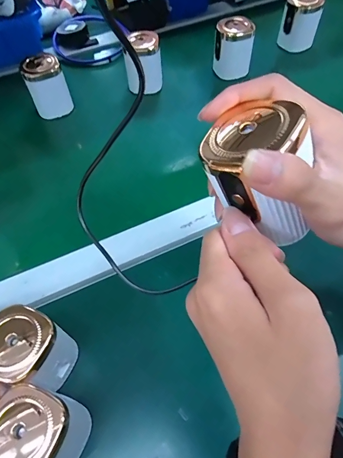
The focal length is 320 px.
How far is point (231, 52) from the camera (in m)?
0.49
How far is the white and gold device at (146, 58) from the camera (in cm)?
50.2
